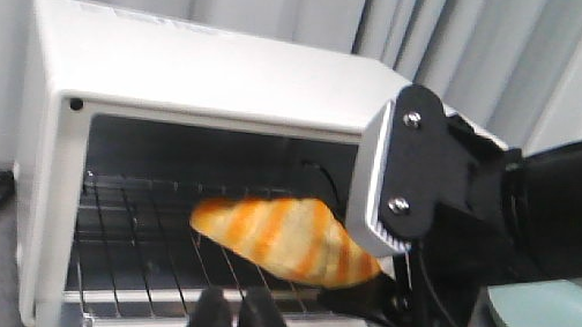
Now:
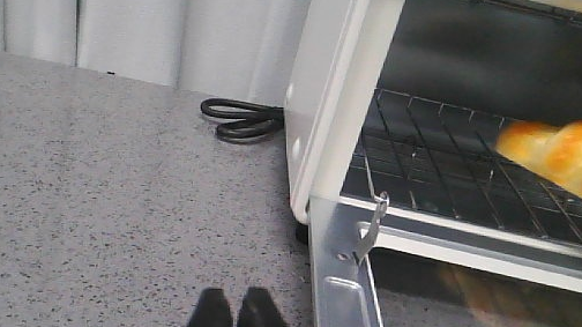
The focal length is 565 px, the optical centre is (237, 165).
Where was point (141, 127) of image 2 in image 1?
out of view
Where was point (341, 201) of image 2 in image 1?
[65, 300]
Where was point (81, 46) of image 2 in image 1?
out of view
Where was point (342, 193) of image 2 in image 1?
[68, 288]
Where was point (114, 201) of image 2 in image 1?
out of view
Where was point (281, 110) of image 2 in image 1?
[16, 173]
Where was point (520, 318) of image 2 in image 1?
out of view
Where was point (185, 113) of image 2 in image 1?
out of view
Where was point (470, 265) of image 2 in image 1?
out of view
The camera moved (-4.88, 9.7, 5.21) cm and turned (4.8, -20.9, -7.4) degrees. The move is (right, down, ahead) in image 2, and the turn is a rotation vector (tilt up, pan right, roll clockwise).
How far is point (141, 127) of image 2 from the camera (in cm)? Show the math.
Same point in image 1: out of view, so can't triangulate
Estimated depth ≈ 49.5 cm
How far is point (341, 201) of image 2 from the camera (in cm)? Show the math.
Same point in image 1: (65, 300)
Lens distortion: small
With the camera's turn undone = (65, 300) rotated by (-4.8, 20.9, 7.4) degrees = (256, 334)
Shift in y = 334 − 201 = 133 px
Pixels from centre = 334 − 165 = 169 px
Depth = (focal length × move down − pixels from centre × move ahead) ÷ shift = (565 × 9.7 − 169 × 5.21) ÷ 133 = (5480.5 − 880.49) ÷ 133 = 4600.01 ÷ 133 = 34.6 cm
